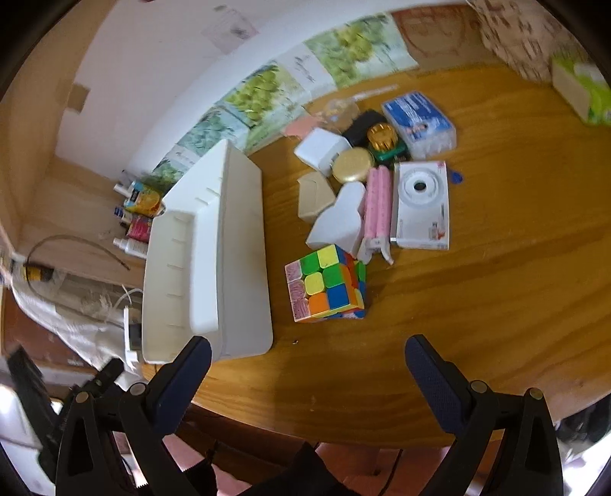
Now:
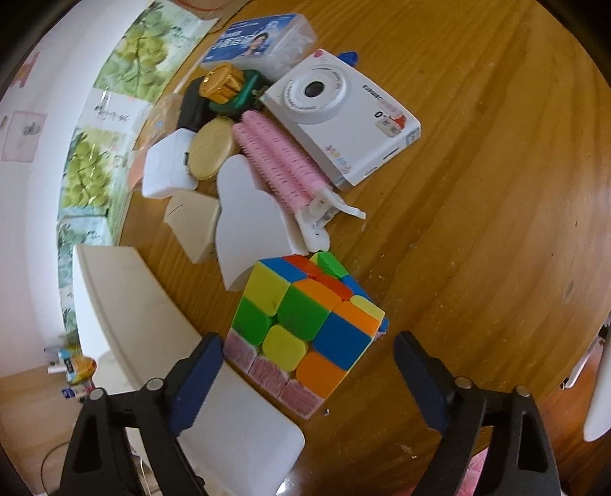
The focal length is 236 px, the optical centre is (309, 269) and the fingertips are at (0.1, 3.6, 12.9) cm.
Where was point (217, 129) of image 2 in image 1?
[363, 158]
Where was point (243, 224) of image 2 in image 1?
[338, 221]
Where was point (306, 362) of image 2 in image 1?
[318, 295]
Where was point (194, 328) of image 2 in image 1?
[265, 244]
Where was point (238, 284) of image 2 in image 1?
[315, 245]
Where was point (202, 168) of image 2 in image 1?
[339, 172]
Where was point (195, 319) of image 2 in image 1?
[269, 241]
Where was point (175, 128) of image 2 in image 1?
[342, 132]
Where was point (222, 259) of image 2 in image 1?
[314, 228]
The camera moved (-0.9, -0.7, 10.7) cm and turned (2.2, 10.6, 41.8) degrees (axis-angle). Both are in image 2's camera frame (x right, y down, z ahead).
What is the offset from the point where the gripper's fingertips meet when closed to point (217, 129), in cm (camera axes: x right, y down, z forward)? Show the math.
In image 1: (363, 158)
Lens distortion: too large to triangulate
Depth by eye ≈ 14.6 cm
Right of the camera ≈ -6.9 cm
Down from the camera ≈ -10.6 cm
Offset = (right, down, depth) − fingertips = (-6.9, -10.6, 14.6) − (0.1, 3.6, 12.9) = (-7.0, -14.2, 1.7) cm
Would the fingertips close on that exact spot? no
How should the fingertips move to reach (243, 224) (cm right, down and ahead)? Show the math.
In image 1: (338, 221)
Lens distortion: too large to triangulate
Depth by eye ≈ 13.5 cm
Right of the camera ≈ -3.9 cm
Down from the camera ≈ -2.7 cm
Offset = (right, down, depth) − fingertips = (-3.9, -2.7, 13.5) − (0.1, 3.6, 12.9) = (-4.0, -6.3, 0.6) cm
Would the fingertips close on that exact spot? no
